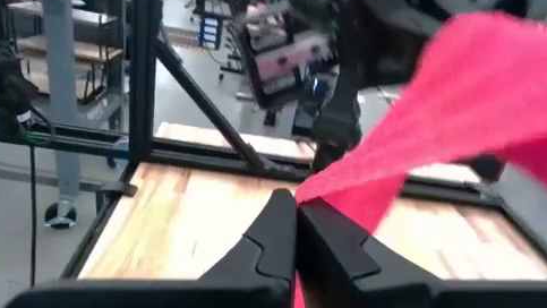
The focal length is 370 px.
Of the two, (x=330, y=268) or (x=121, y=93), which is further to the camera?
(x=121, y=93)

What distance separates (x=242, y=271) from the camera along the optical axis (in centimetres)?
6.1

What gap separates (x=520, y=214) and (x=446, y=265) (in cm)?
26.8

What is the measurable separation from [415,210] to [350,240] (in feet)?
2.27

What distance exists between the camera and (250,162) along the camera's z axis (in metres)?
0.70

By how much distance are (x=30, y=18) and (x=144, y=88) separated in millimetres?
1409

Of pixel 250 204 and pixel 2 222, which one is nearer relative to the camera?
pixel 250 204

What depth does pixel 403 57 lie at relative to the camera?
0.628 feet

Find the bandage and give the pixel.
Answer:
(486, 93)

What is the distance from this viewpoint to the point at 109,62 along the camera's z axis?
167.1cm

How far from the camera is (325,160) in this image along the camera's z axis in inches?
28.25

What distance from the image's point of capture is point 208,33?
218.4cm

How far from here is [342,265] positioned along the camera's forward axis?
0.210ft

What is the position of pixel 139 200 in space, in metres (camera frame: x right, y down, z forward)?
(-0.213, 0.075, 0.580)

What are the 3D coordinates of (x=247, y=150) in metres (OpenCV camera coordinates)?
(-0.049, -0.008, 0.689)

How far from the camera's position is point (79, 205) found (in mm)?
1621

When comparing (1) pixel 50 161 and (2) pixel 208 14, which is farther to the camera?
(2) pixel 208 14

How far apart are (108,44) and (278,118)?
1.42 m
